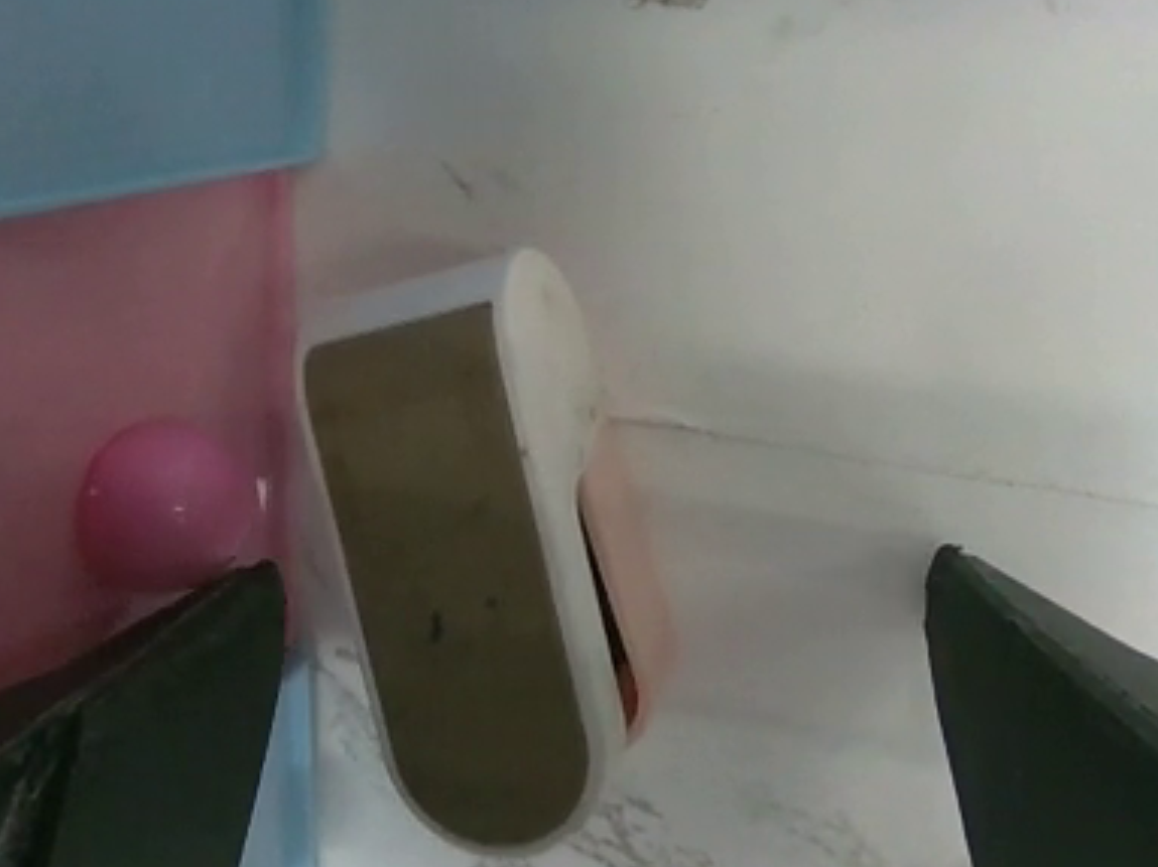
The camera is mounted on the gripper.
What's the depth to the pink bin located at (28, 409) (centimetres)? 11.7
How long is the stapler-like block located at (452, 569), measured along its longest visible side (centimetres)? 6.1
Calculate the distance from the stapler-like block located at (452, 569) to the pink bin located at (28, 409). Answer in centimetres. 4.5
